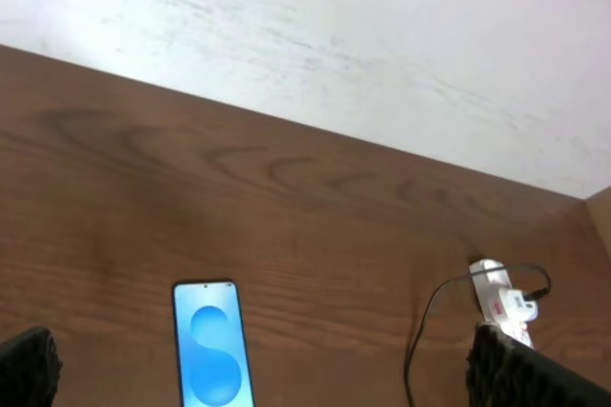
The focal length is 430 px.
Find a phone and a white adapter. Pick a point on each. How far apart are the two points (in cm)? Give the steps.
Phone: pixel (216, 384), depth ≈ 43.4 cm
White adapter: pixel (509, 312), depth ≈ 60.0 cm
Difference in the image plane ≈ 39.7 cm
Depth difference = 60.0 - 43.4 = 16.6 cm
Total distance = sqrt(difference in the image plane^2 + depth difference^2) = sqrt(39.7^2 + 16.6^2) = 43.0 cm
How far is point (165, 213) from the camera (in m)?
0.51
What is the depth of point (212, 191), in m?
0.55
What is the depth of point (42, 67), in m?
0.53
